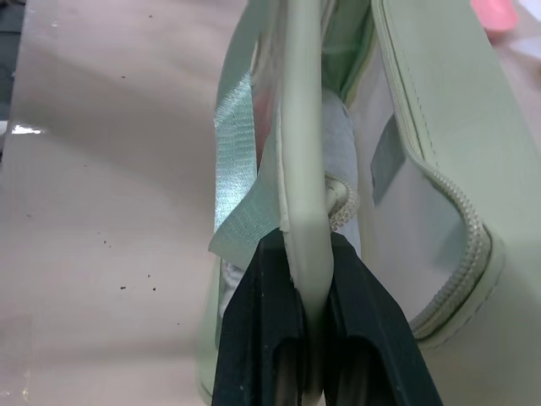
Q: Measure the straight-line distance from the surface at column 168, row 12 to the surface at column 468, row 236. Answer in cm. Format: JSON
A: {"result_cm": 38.0}
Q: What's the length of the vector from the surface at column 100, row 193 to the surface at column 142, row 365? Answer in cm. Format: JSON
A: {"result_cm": 11.6}
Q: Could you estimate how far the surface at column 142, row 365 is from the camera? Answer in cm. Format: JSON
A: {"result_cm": 17.9}
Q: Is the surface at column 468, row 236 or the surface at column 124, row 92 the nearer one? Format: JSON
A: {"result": "surface at column 468, row 236"}
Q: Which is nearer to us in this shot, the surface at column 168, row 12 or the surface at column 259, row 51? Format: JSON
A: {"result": "surface at column 259, row 51"}
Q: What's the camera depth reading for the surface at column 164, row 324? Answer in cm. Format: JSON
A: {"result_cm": 19.2}
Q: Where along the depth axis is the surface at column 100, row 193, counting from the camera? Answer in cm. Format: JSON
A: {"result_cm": 22.6}
